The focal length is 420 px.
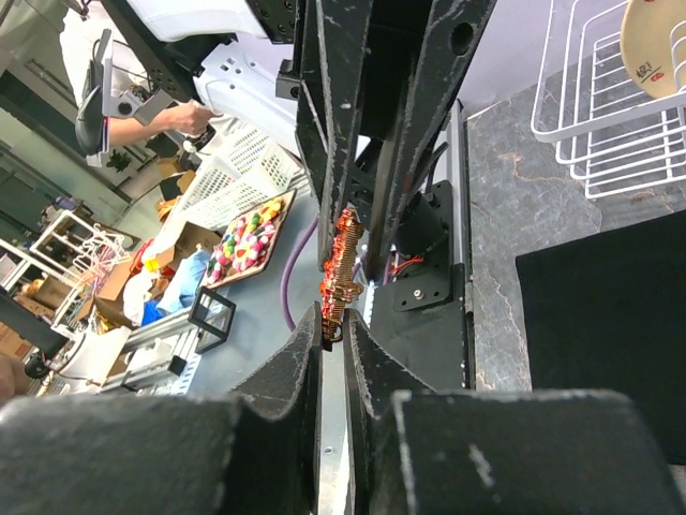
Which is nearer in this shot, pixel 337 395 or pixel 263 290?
pixel 337 395

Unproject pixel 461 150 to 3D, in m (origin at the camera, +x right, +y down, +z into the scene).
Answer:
(0.174, -0.156, 0.604)

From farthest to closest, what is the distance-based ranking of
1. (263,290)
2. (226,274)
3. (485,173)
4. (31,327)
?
(31,327)
(226,274)
(263,290)
(485,173)

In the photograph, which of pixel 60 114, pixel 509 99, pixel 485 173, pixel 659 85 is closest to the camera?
pixel 659 85

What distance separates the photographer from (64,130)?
4.84 metres

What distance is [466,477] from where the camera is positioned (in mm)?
30

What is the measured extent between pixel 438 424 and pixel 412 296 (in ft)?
1.46

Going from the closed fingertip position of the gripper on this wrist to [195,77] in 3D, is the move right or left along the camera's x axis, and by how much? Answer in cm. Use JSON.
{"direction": "left", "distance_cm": 15.1}

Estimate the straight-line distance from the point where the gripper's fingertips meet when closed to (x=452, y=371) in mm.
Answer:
275

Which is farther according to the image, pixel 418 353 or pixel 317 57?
pixel 418 353

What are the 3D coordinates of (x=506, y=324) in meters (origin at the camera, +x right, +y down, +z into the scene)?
(0.153, 0.061, 0.386)

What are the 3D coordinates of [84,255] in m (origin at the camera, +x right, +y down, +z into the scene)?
(-2.433, -0.025, 3.932)

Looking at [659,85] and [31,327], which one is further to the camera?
[31,327]

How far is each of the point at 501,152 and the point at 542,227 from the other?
0.16m

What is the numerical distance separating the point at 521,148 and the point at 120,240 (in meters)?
4.16

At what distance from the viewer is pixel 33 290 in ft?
12.09

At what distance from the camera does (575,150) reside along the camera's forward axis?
1.267 ft

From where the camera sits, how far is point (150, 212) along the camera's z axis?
183.06 inches

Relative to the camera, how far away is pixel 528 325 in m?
0.37

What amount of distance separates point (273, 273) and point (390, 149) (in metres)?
0.60

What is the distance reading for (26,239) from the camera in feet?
14.25

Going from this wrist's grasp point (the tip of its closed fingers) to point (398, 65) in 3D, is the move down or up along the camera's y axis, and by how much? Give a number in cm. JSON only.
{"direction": "up", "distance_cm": 8.7}

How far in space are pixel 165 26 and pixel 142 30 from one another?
0.105 feet

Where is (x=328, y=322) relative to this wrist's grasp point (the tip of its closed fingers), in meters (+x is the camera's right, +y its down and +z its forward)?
(-0.002, -0.002, -0.023)

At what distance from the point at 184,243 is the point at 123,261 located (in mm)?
957

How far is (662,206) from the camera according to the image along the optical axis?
359mm

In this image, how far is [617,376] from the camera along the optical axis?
11.77 inches
